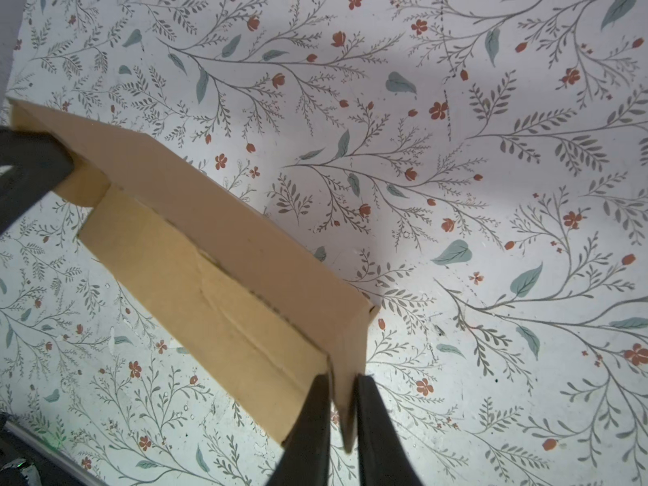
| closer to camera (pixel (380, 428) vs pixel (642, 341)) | Pixel (380, 428). |
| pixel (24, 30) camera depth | 42.9 cm. |
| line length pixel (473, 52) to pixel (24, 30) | 62.2 cm. |
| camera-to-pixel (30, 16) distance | 42.6 cm. |
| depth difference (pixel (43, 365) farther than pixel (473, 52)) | 14.6 cm. |
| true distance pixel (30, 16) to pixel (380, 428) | 67.0 cm. |
